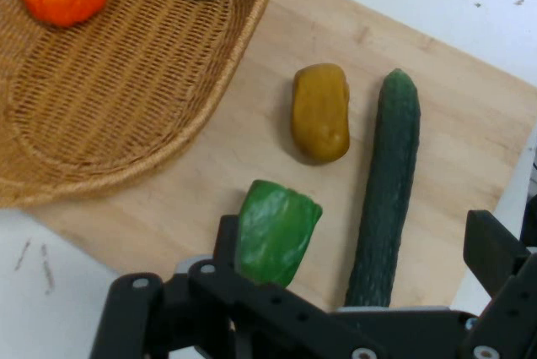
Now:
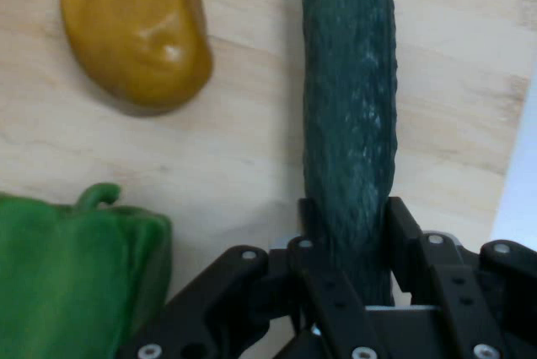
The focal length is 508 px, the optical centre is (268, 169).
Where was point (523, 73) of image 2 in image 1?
[501, 185]
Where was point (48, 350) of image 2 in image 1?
[275, 244]
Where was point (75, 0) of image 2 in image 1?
[300, 108]
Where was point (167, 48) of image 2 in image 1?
[335, 136]
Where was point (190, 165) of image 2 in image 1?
[325, 192]
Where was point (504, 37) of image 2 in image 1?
[494, 165]
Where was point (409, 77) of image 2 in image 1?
[442, 174]
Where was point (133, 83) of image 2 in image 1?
[316, 148]
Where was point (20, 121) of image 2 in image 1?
[247, 154]
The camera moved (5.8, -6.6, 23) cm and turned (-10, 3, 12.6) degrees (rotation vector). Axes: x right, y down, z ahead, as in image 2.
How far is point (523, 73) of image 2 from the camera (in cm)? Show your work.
In image 1: (501, 185)
Lens distortion: small
Corrected for the turn = (501, 185) rotated by (10, -3, -12.6) degrees = (462, 49)
Shift in x = 462 - 523 = -61 px
Pixels from centre = 462 - 268 = 194 px
Depth = (focal length * move right - pixels from centre * move ahead) / shift = (508 * 5.8 - 194 * 23) / (-61) = (2946.4 - 4462) / (-61) = -1515.6 / (-61) = 24.8 cm
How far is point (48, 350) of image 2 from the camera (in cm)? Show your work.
In image 1: (275, 244)
Lens distortion: small
Corrected for the turn = (275, 244) rotated by (10, -3, -12.6) degrees = (255, 155)
Shift in x = 255 - 48 = 207 px
Pixels from centre = 255 - 268 = -13 px
Depth = (focal length * move right - pixels from centre * move ahead) / shift = (508 * 5.8 - (-13) * 23) / 207 = (2946.4 - (-299)) / 207 = 3245.4 / 207 = 15.7 cm
